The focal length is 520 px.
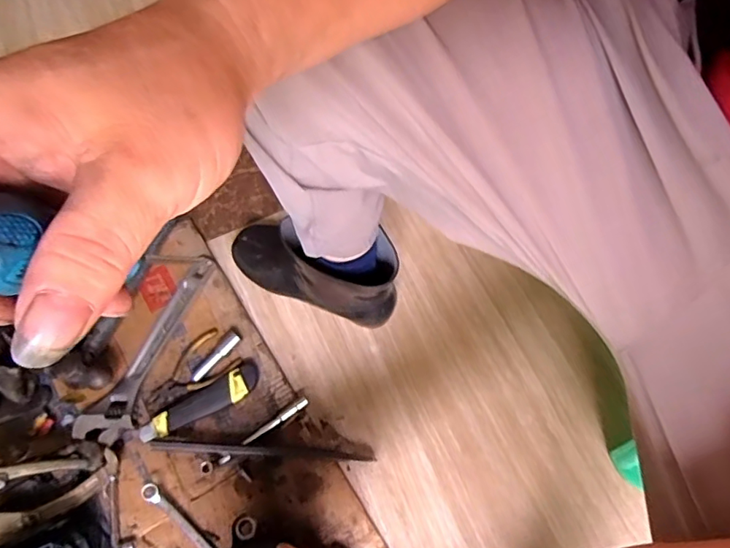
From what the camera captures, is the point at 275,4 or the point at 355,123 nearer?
the point at 275,4

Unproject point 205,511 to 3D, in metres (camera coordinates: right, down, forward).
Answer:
(-0.192, 0.286, 0.628)

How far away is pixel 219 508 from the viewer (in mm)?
631

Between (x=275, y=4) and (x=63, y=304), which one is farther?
(x=275, y=4)

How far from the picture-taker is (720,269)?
0.277m

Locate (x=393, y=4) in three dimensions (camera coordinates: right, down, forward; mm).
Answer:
(14, -131, 253)

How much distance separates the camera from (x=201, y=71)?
0.531 feet

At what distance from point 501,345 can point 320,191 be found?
0.370m

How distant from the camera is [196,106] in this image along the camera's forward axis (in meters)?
0.159

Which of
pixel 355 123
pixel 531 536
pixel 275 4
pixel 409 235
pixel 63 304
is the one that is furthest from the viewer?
pixel 409 235

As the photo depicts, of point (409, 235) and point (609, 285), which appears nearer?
point (609, 285)

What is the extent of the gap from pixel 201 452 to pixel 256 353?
140 mm

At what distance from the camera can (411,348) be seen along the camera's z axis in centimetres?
70.5

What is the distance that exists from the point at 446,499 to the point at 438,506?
0.044 ft

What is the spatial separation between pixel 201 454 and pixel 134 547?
0.126 metres

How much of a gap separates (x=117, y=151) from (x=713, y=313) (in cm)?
30.0

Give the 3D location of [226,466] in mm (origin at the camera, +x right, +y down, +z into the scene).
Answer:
(-172, 239, 648)

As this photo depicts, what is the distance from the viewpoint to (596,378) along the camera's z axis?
0.657 m

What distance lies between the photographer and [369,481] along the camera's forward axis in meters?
0.638

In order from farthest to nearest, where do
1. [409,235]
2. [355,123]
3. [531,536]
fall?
[409,235]
[531,536]
[355,123]

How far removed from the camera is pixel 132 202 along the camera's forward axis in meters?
0.148

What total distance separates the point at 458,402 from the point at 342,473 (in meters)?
0.170

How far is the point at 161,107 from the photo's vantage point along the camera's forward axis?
0.153 m
